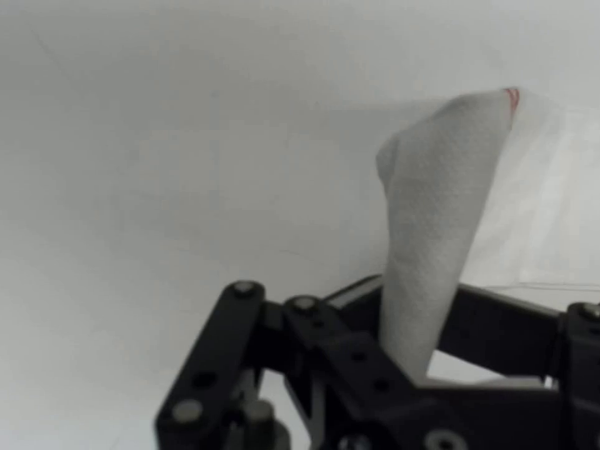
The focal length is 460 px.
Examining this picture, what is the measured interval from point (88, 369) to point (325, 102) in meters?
0.23

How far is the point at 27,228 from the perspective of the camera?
0.888ft

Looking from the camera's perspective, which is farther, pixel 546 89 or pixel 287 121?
pixel 546 89

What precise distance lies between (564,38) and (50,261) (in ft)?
1.29

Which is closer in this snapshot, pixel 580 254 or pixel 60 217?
pixel 60 217

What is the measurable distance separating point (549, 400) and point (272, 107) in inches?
9.66

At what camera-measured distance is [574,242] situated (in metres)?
0.38

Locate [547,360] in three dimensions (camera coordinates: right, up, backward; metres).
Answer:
(0.071, -0.039, -0.128)

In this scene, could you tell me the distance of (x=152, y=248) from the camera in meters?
0.29

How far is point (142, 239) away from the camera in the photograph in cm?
28.9

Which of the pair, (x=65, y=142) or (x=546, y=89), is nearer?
(x=65, y=142)

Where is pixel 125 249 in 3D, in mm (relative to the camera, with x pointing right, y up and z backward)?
(-107, -15, -287)

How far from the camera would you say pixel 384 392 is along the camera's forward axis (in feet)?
0.27

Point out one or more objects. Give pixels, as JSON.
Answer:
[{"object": "towel", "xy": [438, 181]}]

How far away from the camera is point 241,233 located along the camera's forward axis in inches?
12.00

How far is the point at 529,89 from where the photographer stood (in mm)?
345

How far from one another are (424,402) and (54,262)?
258 mm

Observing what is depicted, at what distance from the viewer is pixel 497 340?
0.14 m
